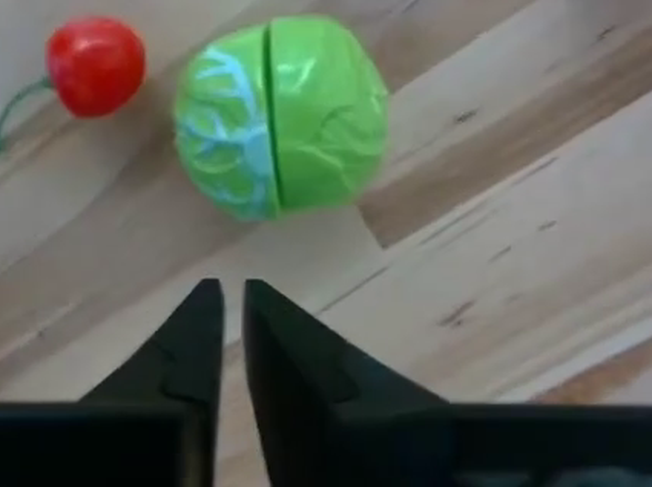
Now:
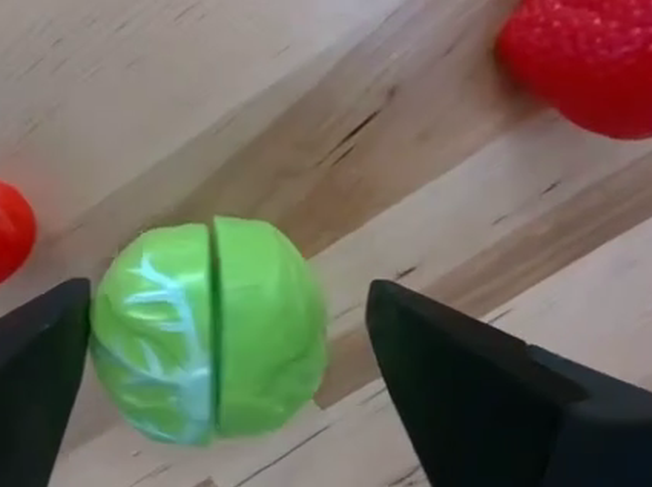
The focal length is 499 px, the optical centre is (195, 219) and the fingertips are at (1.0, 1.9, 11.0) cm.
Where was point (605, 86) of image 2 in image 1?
out of view
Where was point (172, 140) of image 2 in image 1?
out of view
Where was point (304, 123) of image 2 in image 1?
out of view
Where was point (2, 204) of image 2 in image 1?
[118, 37]
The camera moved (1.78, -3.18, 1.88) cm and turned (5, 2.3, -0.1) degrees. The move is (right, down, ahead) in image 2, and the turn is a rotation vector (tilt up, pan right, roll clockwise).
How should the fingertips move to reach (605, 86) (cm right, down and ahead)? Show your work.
Match in image 1: out of view, so can't triangulate
Depth by eye ~ 9.6 cm
Right of the camera = (x - centre x) * depth / focal length = (605 - 195) * 9.6 / 499 = 7.9 cm
Down from the camera = (y - centre y) * depth / focal length = (86 - 219) * 9.6 / 499 = -2.6 cm
From the fingertips = (right, down, depth) - fingertips = (7.9, -2.6, 9.6) - (1.0, 1.9, 11.0) = (6.9, -4.5, -1.4) cm
Between the fingers? no
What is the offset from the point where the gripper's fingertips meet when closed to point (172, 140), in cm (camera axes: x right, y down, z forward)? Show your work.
Match in image 1: out of view, so can't triangulate
Depth by eye ~ 12.1 cm
Right of the camera = (x - centre x) * depth / focal length = (172 - 195) * 12.1 / 499 = -0.6 cm
Down from the camera = (y - centre y) * depth / focal length = (140 - 219) * 12.1 / 499 = -1.9 cm
From the fingertips = (right, down, depth) - fingertips = (-0.6, -1.9, 12.1) - (1.0, 1.9, 11.0) = (-1.6, -3.8, 1.1) cm
Between the fingers? no
